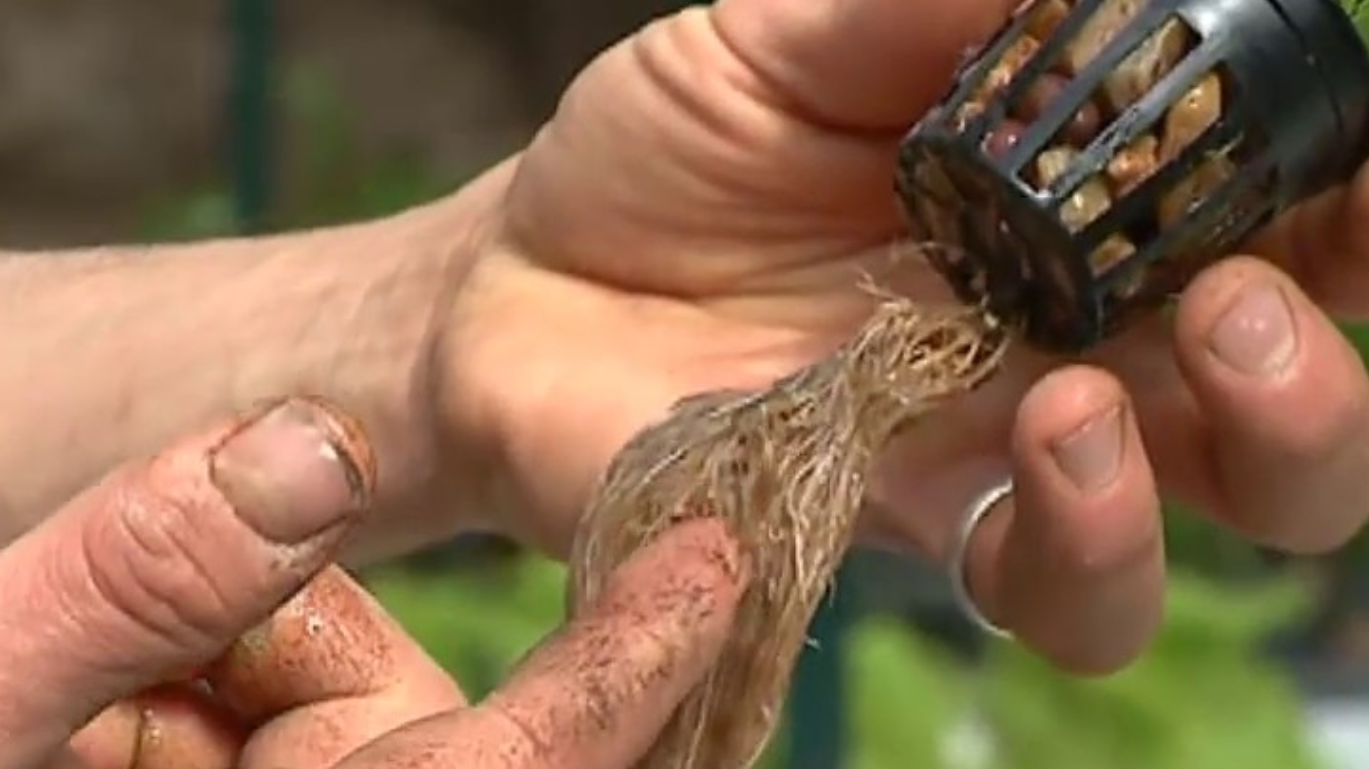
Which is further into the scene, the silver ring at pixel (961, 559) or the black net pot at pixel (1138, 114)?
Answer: silver ring
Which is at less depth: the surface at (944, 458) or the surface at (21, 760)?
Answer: surface at (21, 760)
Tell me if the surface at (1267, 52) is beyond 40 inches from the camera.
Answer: Nope.
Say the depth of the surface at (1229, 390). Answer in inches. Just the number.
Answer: 22.2
